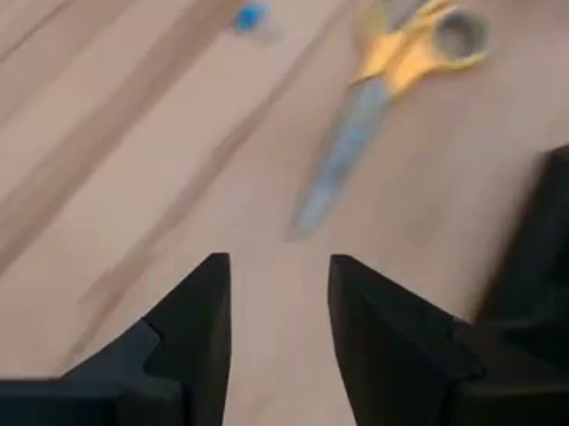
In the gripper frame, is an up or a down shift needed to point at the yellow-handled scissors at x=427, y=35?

You'd move up.

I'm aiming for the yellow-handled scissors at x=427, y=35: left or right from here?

Confirmed: right.

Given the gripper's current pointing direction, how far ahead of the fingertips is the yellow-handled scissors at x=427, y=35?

Around 0.215 meters to go.

